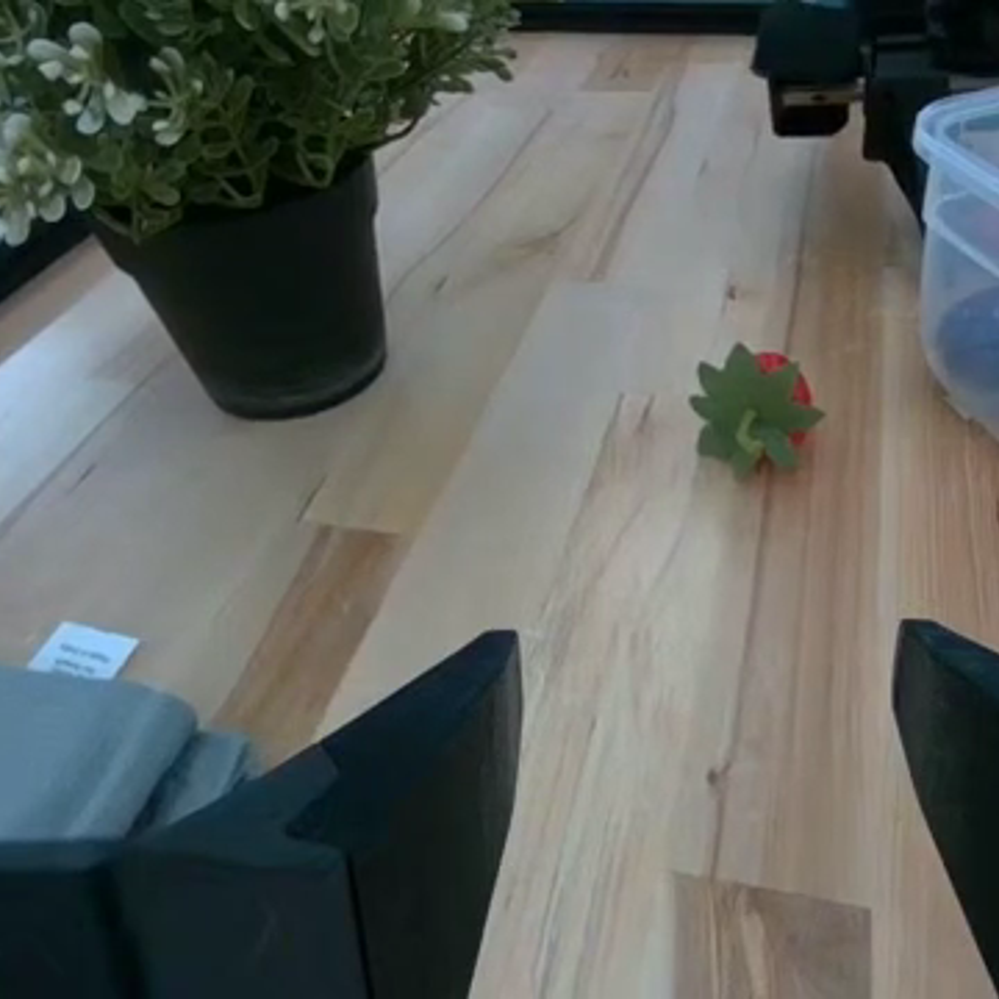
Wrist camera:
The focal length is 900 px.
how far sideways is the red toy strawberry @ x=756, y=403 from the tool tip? Estimate: 2.9 centimetres right.
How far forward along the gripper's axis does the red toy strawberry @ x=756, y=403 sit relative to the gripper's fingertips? Something like 16.0 centimetres.
